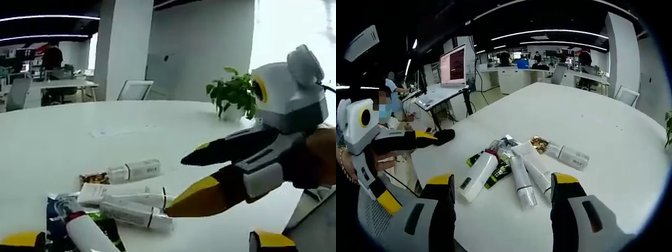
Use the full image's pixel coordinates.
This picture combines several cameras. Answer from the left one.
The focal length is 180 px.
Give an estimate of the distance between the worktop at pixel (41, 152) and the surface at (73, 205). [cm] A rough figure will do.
The vector from the worktop at pixel (41, 152) to the surface at (73, 205) has a length of 28 centimetres.

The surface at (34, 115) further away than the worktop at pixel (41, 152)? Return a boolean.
True

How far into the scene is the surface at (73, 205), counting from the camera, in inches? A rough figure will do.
The surface at (73, 205) sits 10 inches from the camera.

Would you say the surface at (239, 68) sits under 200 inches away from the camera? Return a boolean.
True

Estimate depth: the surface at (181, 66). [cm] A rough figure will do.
The distance between the lens and the surface at (181, 66) is 346 centimetres.

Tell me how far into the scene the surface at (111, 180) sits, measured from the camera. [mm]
The estimated depth of the surface at (111, 180) from the camera is 363 millimetres.

